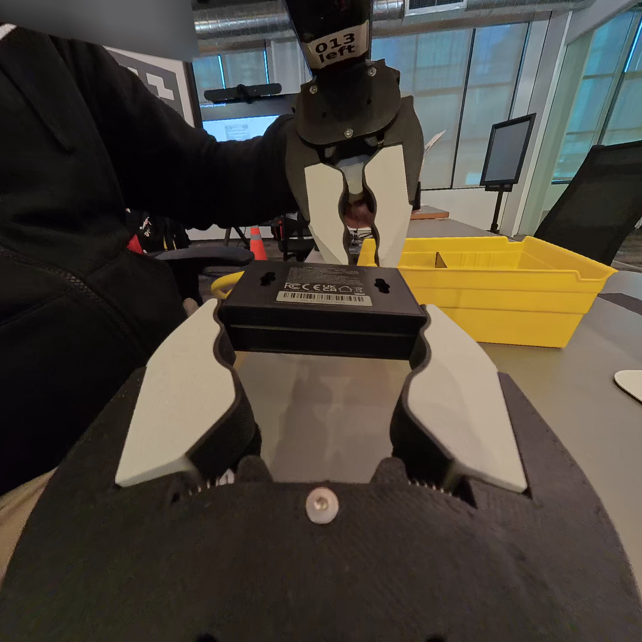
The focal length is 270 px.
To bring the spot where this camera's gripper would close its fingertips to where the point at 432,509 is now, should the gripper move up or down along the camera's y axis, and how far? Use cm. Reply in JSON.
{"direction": "down", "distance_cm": 4.5}

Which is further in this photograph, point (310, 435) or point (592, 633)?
point (310, 435)

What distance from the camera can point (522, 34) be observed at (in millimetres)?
3655

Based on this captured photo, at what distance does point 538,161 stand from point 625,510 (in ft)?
17.764

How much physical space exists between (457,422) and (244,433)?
0.058 meters

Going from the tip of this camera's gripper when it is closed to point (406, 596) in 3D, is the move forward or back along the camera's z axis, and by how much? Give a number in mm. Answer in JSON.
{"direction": "back", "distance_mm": 104}

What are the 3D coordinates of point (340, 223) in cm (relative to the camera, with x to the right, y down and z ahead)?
(1.3, -6.7, 18.4)

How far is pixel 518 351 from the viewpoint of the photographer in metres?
0.336

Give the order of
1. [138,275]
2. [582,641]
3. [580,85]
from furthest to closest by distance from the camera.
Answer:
[580,85], [138,275], [582,641]

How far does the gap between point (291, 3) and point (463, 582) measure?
0.694 ft

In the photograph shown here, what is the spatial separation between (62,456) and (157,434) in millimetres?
253

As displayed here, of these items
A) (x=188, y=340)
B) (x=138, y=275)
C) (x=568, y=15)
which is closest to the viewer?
(x=188, y=340)

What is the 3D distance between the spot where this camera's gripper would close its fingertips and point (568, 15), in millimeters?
5675

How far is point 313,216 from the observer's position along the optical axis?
0.189m

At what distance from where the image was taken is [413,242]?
507mm

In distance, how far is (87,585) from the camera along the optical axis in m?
0.042

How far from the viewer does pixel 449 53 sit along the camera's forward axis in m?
3.807

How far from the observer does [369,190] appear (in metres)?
0.182

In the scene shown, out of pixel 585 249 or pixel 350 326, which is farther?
pixel 585 249

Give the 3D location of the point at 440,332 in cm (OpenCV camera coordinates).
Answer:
(4.5, 0.4, 10.2)

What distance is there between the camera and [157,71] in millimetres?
616

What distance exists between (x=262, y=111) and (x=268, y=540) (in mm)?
4093

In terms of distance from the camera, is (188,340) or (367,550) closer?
(367,550)

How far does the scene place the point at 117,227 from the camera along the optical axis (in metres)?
0.297

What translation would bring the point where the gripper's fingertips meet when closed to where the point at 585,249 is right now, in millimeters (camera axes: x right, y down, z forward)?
(965, -252, 840)

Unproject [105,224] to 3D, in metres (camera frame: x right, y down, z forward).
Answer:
(-0.224, -0.100, 0.279)

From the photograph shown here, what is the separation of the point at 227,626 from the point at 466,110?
18.418ft
